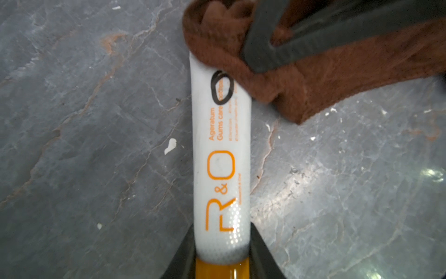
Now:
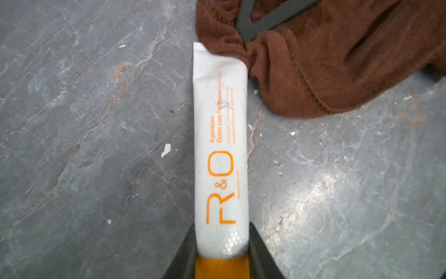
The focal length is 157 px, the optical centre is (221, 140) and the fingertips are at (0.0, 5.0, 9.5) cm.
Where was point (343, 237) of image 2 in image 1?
[352, 249]
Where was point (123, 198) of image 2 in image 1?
[117, 199]
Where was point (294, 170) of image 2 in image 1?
[311, 178]
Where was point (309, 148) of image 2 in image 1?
[328, 155]
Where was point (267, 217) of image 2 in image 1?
[280, 227]
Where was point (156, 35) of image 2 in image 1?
[161, 0]
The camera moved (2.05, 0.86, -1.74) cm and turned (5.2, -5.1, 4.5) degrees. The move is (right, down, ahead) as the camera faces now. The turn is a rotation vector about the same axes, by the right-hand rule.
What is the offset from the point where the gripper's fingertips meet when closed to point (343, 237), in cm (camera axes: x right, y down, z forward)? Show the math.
Match in image 1: (352, 249)
Lens distortion: small
Corrected for the turn = (352, 249) rotated by (-5.2, 5.1, -4.5) degrees = (399, 270)
Parallax in x = 399 - 343 = 56 px
Pixels from centre = 399 - 221 = 178 px
Depth = (focal length × move right - pixels from centre × move ahead) / parallax = (157 × 2.05 - 178 × (-1.74)) / 56 = (321.85 - (-309.72)) / 56 = 631.57 / 56 = 11.3 cm
Right of the camera ≈ 8.8 cm
Down from the camera ≈ 6.6 cm
Offset = (right, down, depth) - fingertips = (8.8, 6.6, 11.3) - (0.0, 5.0, 9.5) = (8.8, 1.6, 1.8) cm
Between the fingers? no
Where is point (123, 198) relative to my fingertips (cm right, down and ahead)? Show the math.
Match in image 1: (117, 199)
Lens distortion: small
Corrected for the turn = (117, 199) rotated by (-5.2, 5.1, -4.5) degrees = (138, 220)
Parallax in y = 220 - 198 = 22 px
Pixels from centre = 220 - 140 = 80 px
Depth = (focal length × move down - pixels from centre × move ahead) / parallax = (157 × 0.86 - 80 × (-1.74)) / 22 = (135.02 - (-139.2)) / 22 = 274.22 / 22 = 12.5 cm
Right of the camera ≈ -7.9 cm
Down from the camera ≈ 4.3 cm
Offset = (right, down, depth) - fingertips = (-7.9, 4.3, 12.5) - (0.0, 5.0, 9.5) = (-7.9, -0.7, 3.0) cm
Between the fingers? no
